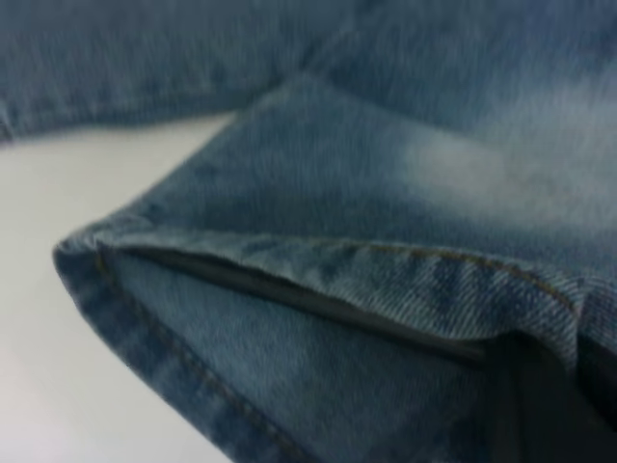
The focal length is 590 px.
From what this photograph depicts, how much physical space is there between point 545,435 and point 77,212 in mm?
250

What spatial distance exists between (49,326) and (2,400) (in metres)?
0.041

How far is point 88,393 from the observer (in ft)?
0.931

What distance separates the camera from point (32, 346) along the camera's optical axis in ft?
0.926

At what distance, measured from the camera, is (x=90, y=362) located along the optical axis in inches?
11.19

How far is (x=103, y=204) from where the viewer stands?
28.5cm

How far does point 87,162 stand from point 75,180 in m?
0.010

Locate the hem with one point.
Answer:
(318, 280)

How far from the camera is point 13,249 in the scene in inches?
11.12

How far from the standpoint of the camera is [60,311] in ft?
0.930

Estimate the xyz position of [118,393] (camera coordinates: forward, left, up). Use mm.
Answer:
(285, 94, -74)

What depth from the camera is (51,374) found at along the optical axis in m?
0.283

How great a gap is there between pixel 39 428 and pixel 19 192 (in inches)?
4.42

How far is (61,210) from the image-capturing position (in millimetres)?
284

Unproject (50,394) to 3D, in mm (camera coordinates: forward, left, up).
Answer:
(282, 125, -74)
